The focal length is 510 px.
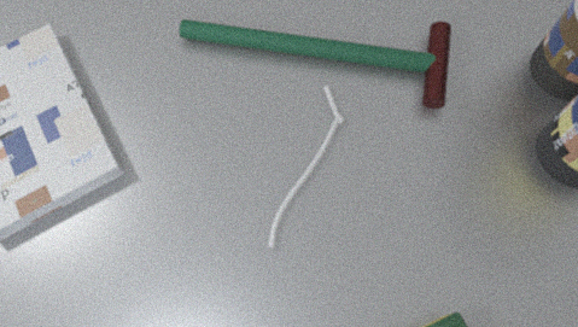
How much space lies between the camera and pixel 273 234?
0.565m

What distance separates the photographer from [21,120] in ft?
1.965

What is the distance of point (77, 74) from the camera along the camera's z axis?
0.650m

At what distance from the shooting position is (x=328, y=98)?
0.624m

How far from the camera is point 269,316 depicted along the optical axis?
1.779ft

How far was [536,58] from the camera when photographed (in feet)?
2.039

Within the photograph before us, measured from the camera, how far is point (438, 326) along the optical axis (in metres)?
0.500

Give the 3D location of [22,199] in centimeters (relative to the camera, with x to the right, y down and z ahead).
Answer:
(-30.4, 4.1, 56.4)

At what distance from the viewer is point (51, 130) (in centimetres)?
59.3

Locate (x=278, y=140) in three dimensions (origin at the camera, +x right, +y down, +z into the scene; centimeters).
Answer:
(-1.4, -2.8, 61.2)

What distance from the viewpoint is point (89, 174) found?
1.880 ft
